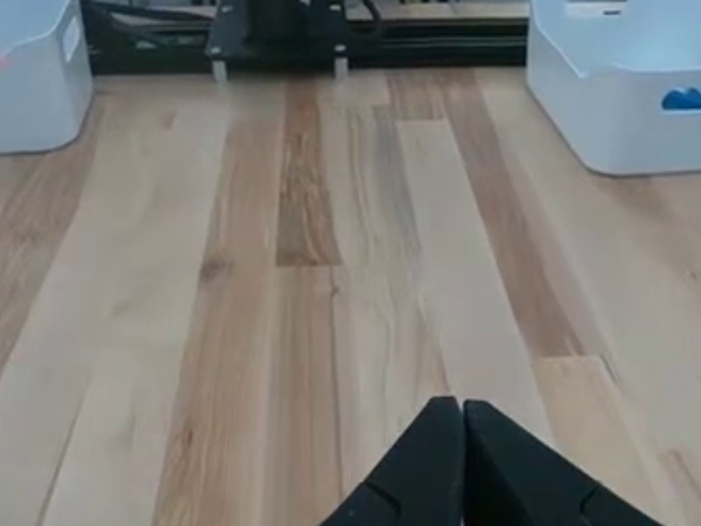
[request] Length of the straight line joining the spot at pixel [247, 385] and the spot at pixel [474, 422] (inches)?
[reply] As the crow flies, the spot at pixel [247, 385] to the spot at pixel [474, 422] is 10.0 inches.
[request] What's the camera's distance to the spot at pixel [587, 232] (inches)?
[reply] Measured from the camera, the spot at pixel [587, 232] is 16.8 inches away.
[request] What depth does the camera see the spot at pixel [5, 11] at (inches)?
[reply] From the look of it, the spot at pixel [5, 11] is 22.2 inches from the camera.
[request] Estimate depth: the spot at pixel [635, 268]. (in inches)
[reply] The camera is separated from the spot at pixel [635, 268] by 15.7 inches.
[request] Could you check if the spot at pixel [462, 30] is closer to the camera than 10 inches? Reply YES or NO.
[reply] NO
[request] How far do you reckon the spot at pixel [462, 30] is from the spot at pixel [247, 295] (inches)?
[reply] Taking depth into account, the spot at pixel [462, 30] and the spot at pixel [247, 295] are 16.2 inches apart.
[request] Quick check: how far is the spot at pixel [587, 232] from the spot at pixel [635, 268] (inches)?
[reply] The straight-line distance between the spot at pixel [587, 232] and the spot at pixel [635, 268] is 1.6 inches.
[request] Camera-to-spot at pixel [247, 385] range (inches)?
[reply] Along the camera's viewing axis, the spot at pixel [247, 385] is 13.1 inches out.
